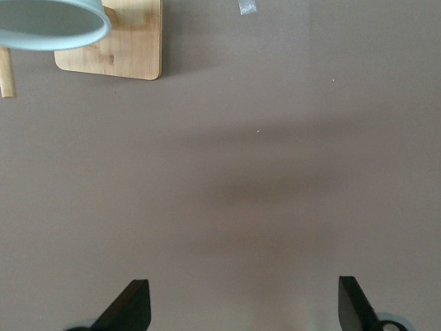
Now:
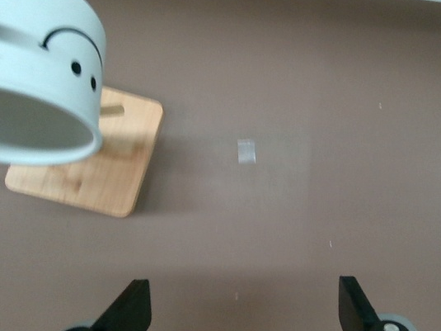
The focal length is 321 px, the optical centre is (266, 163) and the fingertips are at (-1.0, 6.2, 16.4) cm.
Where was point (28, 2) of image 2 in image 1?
out of view
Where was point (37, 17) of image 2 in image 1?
out of view
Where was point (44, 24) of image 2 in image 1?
out of view
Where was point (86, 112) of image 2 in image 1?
[89, 2]
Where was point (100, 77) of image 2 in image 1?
out of view
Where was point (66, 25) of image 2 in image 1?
out of view
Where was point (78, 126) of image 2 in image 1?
[88, 14]
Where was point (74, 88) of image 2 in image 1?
out of view
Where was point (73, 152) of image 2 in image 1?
[94, 33]
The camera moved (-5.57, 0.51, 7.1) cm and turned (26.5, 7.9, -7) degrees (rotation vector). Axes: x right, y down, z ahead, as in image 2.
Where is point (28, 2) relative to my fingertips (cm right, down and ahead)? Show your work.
In image 1: out of view, so can't triangulate
Depth: about 16.8 cm
Right of the camera: about -12.6 cm
Down from the camera: about -8.5 cm
From the fingertips = (right, down, depth) - fingertips = (-12.6, -8.5, 16.8) - (-1.0, 6.2, 16.4) = (-11.6, -14.7, 0.4) cm
Would closing now pinch that exact spot? no
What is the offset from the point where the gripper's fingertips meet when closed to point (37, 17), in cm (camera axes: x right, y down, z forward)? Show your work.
In image 1: out of view, so can't triangulate
Depth: about 16.9 cm
Right of the camera: about -12.2 cm
Down from the camera: about -7.8 cm
From the fingertips = (right, down, depth) - fingertips = (-12.2, -7.8, 16.9) - (-1.0, 6.2, 16.4) = (-11.2, -14.0, 0.5) cm
Would closing now pinch that exact spot? no
